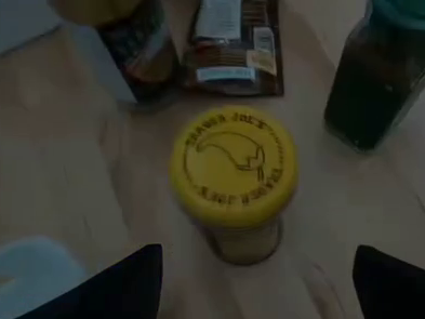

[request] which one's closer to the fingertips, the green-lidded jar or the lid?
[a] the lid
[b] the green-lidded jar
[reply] a
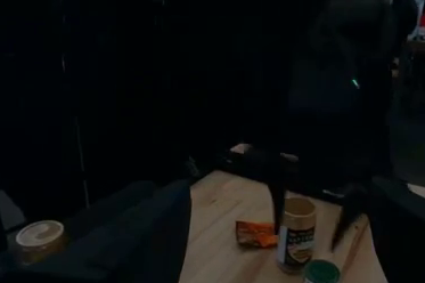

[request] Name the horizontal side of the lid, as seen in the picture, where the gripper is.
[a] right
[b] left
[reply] b
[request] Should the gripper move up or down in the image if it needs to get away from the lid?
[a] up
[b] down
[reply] a
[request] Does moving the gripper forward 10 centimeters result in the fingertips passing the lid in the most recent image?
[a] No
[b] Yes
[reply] a
